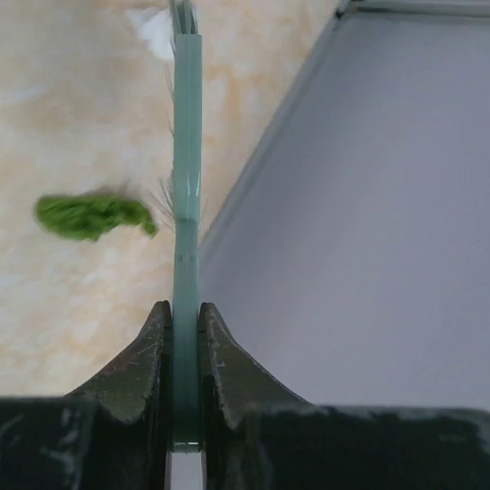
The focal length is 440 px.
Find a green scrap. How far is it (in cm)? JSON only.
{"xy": [82, 216], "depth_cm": 34.7}
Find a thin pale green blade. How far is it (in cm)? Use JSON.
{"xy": [181, 179], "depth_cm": 14.3}
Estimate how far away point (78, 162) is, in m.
0.337
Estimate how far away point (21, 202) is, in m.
0.323
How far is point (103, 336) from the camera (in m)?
0.426
